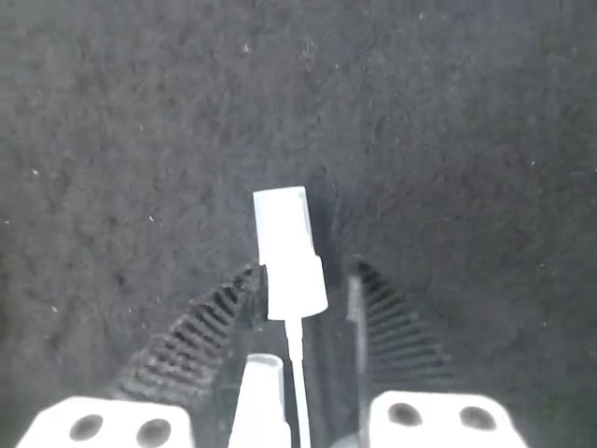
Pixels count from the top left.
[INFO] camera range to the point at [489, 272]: 5.9 in
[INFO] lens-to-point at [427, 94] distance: 5.8 in
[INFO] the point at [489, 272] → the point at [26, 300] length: 7.0 in
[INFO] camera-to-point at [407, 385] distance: 3.4 in
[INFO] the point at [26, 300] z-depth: 6.7 in
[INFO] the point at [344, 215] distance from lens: 6.0 in
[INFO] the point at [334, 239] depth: 6.1 in
